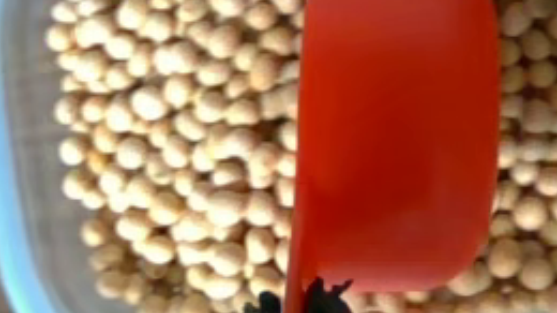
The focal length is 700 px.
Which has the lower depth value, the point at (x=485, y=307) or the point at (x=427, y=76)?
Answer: point at (x=427, y=76)
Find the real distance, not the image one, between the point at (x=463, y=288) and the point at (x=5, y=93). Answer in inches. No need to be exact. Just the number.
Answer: 4
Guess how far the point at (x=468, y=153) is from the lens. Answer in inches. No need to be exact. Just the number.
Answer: 4
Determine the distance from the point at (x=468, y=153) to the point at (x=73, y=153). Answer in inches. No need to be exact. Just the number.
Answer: 3
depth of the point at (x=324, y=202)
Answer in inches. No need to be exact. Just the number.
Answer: 4
